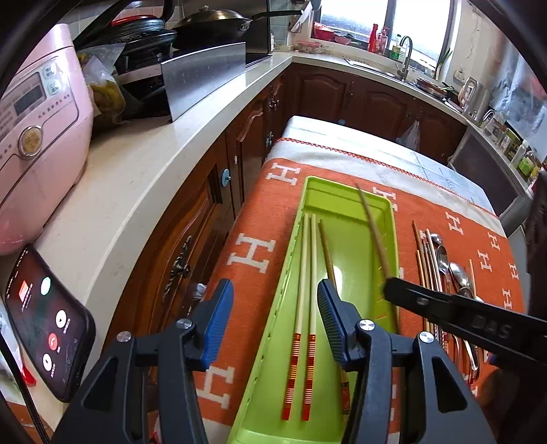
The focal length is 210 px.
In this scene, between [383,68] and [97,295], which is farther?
[383,68]

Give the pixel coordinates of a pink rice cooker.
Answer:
(41, 137)

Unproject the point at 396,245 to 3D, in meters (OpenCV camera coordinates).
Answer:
(0.136, 0.014, 0.203)

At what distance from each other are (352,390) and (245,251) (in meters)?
0.19

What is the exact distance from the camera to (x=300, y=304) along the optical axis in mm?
203

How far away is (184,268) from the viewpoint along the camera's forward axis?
27.5 cm

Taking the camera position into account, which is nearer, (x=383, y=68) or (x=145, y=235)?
(x=145, y=235)

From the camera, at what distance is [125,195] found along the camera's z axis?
0.508 feet

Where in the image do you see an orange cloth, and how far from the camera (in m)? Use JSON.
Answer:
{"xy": [260, 205], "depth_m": 0.283}

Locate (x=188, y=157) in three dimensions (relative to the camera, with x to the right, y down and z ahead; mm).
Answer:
(-95, -84, 214)

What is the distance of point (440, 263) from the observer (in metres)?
0.24

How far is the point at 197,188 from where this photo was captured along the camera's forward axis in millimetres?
304

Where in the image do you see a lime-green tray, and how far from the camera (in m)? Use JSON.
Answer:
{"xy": [345, 205], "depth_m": 0.267}

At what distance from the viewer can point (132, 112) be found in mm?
229

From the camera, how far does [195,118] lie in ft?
0.79

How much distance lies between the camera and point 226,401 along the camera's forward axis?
14.5 cm

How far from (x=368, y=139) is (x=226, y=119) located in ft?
1.14

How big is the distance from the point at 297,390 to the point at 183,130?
1.014ft

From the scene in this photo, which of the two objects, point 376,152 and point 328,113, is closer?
point 376,152

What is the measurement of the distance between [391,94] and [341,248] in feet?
3.49
